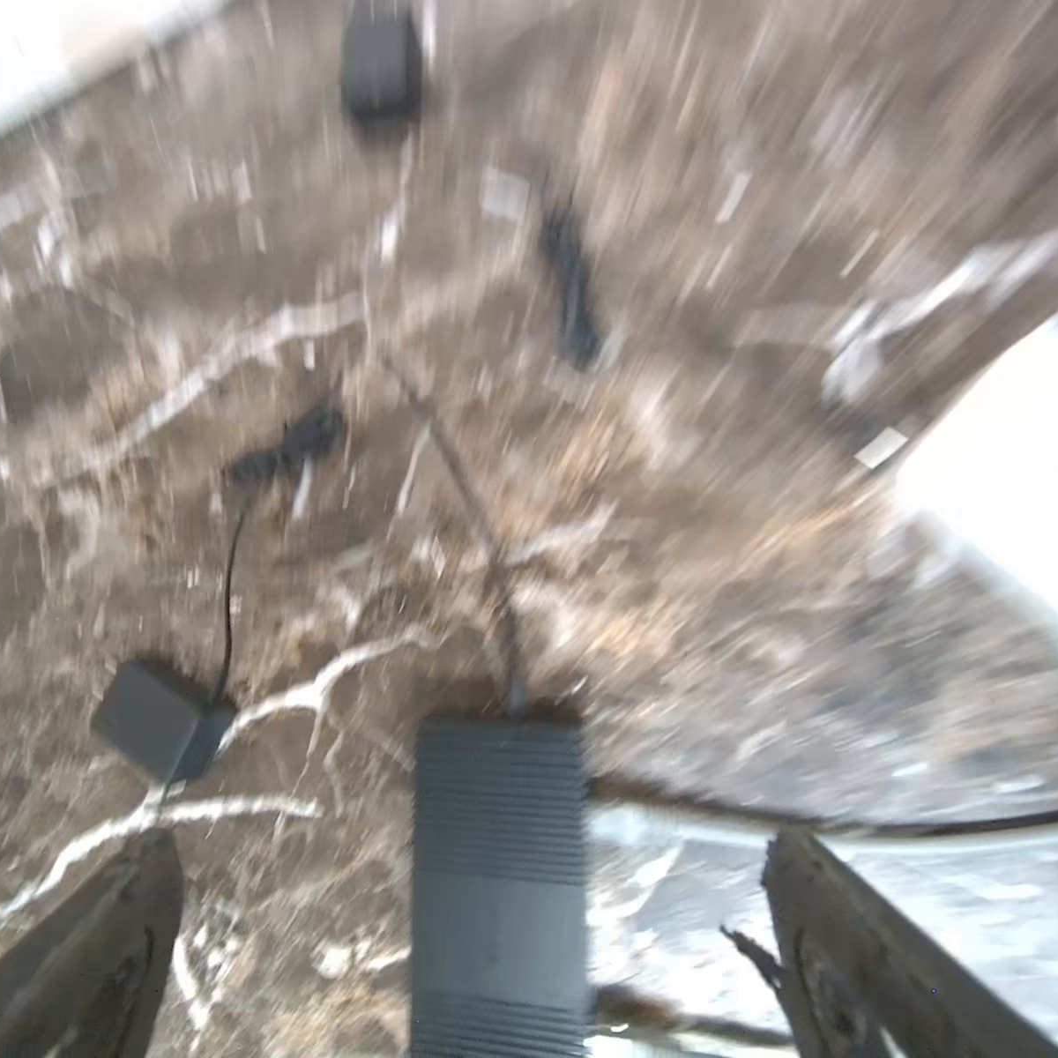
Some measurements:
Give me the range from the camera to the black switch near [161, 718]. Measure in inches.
The camera sees the black switch near [161, 718] at a depth of 10.1 in.
